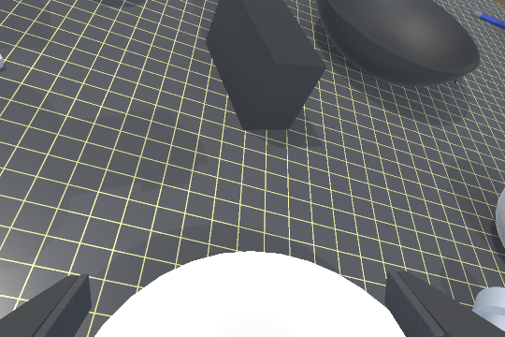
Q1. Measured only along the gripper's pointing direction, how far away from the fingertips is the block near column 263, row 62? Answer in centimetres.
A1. Something like 16.8 centimetres.

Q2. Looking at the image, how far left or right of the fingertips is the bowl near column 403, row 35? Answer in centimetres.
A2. Around 18.5 centimetres to the right.

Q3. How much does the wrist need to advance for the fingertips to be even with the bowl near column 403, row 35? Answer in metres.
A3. Roughly 0.377 metres.

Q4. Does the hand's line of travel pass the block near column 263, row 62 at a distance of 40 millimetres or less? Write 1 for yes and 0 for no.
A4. 0

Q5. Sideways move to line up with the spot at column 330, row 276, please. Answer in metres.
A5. It's 0.047 metres to the right.

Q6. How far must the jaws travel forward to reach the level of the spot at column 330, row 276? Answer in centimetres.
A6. The spot at column 330, row 276: 8.7 centimetres.

